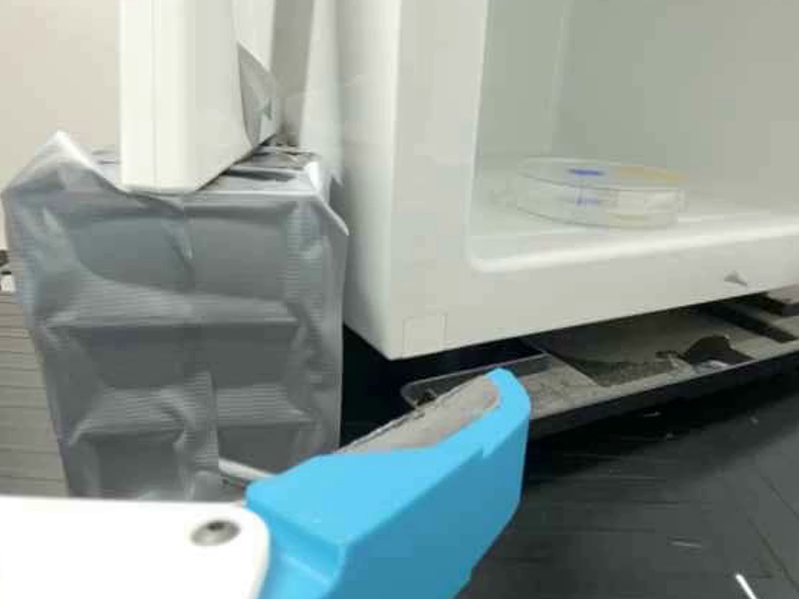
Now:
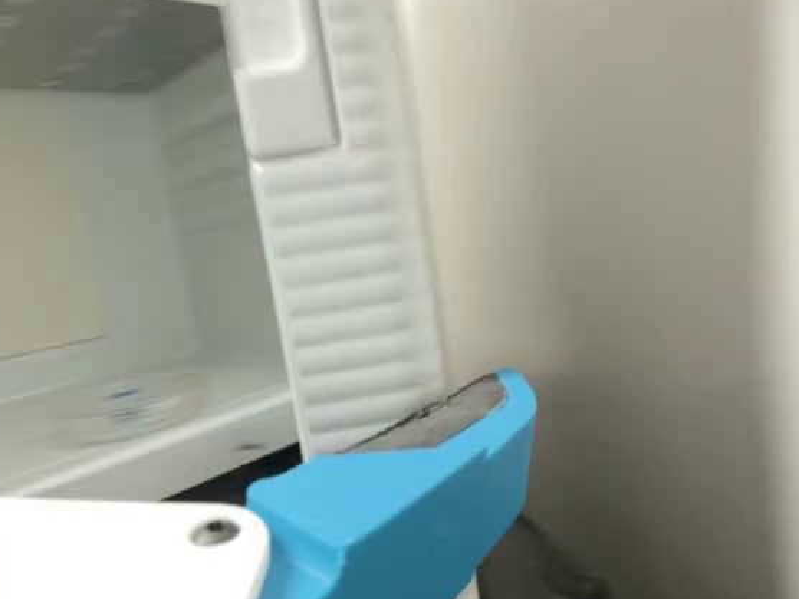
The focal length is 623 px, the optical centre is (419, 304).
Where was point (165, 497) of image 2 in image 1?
[653, 313]
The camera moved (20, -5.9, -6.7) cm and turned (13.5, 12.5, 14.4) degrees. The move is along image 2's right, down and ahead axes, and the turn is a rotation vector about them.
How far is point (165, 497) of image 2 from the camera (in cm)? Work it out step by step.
In image 1: (653, 313)
Lens distortion: small
With the camera's turn undone = (653, 313) rotated by (-13.5, -12.5, -14.4) degrees = (525, 417)
Shift in x = 525 − 165 = 360 px
Pixels from centre = 525 − 419 = 106 px
Depth = (focal length × move right − pixels from centre × move ahead) ÷ shift = (623 × 20 − 106 × (-6.7)) ÷ 360 = (12460 − (-710.2)) ÷ 360 = 13170.2 ÷ 360 = 36.6 cm
